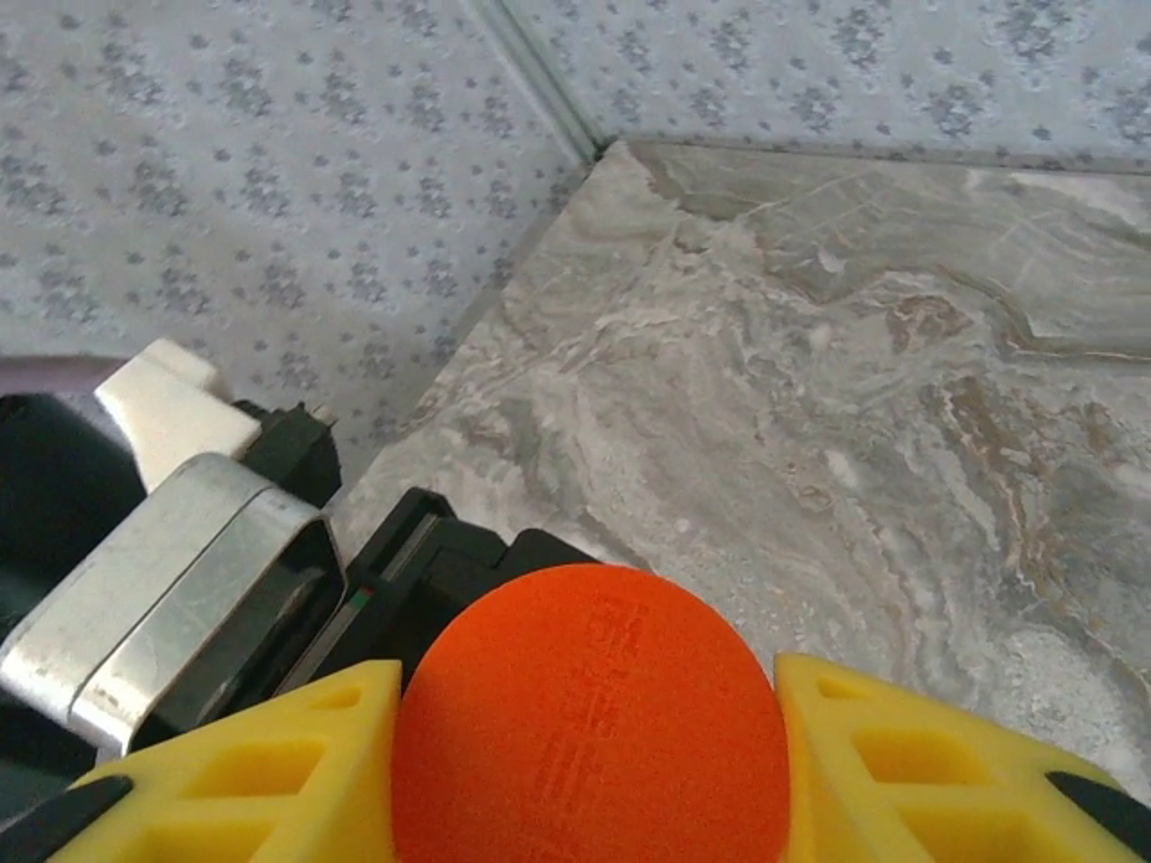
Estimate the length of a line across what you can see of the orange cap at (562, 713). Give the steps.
Real span ≈ 4.3 cm
Edges: (400, 713), (779, 713)
Span in pixels = 779 - 400 = 379 px
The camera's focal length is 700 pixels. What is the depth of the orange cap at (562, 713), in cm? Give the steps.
Distance from the camera = focal length * real span / span in pixels = 700 * 4.3 / 379 = 7.9 cm
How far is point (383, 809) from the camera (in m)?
0.069
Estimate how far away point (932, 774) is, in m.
0.069
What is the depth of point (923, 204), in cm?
52.3
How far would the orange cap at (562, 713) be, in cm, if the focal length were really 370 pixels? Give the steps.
Distance from the camera = focal length * real span / span in pixels = 370 * 4.3 / 379 = 4.2 cm
